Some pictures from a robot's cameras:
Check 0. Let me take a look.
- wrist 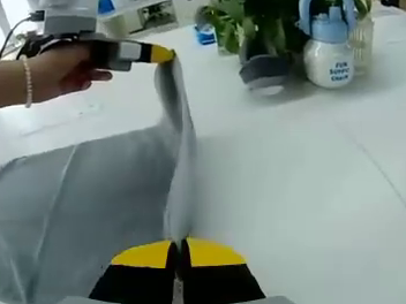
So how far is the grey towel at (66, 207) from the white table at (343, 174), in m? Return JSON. {"answer_m": 0.410}
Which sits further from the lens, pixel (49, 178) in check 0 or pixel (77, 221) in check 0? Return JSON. {"answer": "pixel (49, 178) in check 0"}
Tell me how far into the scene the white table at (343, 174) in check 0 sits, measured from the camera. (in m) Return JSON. {"answer_m": 0.296}
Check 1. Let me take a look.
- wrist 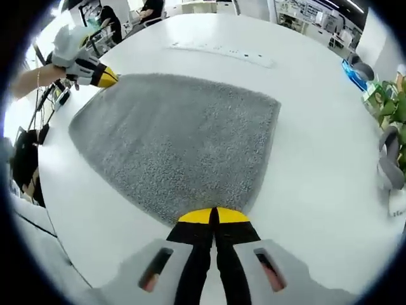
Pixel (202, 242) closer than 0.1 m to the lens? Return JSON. {"answer": true}
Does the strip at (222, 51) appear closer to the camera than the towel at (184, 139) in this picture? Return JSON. {"answer": false}
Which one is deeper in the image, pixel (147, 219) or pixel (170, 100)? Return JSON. {"answer": "pixel (170, 100)"}
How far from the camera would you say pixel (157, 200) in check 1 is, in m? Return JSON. {"answer_m": 0.119}
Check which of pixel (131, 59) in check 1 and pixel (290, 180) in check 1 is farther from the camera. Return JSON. {"answer": "pixel (131, 59) in check 1"}
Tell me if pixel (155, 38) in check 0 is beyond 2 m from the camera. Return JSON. {"answer": false}
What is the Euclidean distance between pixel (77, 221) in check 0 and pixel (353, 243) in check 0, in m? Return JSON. {"answer_m": 0.361}
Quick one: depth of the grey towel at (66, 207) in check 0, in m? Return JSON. {"answer_m": 0.334}
